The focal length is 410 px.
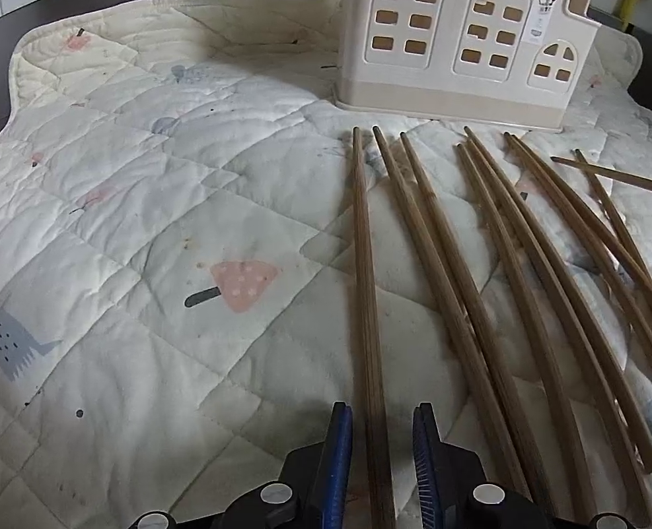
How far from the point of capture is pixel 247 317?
150 mm

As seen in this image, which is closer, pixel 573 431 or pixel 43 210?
pixel 573 431

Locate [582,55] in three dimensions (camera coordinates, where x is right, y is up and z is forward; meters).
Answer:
(0.191, 0.174, 0.242)

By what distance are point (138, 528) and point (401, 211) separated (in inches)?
6.77

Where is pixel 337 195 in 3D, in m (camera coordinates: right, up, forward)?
(0.005, 0.035, 0.202)

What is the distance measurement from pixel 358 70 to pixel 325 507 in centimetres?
26.4

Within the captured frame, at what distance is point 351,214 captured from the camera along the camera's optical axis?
7.60 inches

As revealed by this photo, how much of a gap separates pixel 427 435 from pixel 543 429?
57 mm

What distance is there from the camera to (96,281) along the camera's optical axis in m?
0.160

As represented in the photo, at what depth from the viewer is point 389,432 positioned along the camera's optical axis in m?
0.121

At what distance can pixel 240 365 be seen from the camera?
0.137 metres

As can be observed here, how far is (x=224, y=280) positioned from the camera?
162 millimetres

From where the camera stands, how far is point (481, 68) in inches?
9.90

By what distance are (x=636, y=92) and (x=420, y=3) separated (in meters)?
0.496

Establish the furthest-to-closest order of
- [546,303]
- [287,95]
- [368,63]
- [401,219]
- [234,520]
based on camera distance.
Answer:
1. [287,95]
2. [368,63]
3. [401,219]
4. [546,303]
5. [234,520]

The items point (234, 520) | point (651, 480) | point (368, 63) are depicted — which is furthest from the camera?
point (368, 63)

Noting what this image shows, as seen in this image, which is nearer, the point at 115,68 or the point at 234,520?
the point at 234,520

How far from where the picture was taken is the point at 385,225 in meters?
0.188

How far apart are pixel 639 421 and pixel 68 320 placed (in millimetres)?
235

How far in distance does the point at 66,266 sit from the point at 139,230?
41 mm

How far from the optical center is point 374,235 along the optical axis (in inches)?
7.22

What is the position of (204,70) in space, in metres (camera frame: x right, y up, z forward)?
(-0.116, 0.180, 0.335)
